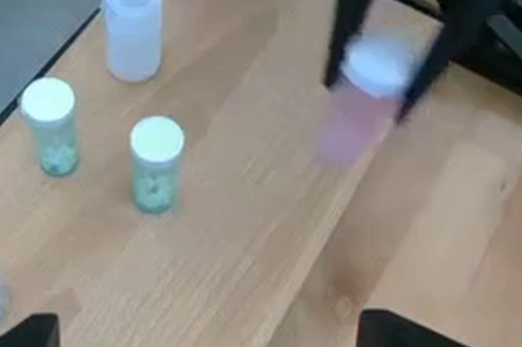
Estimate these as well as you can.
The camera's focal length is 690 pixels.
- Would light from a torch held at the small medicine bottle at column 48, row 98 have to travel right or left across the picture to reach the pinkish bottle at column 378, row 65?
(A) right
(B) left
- A
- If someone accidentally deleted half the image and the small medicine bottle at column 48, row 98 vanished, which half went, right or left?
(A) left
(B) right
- A
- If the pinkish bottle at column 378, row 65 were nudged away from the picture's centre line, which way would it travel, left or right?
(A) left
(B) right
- B
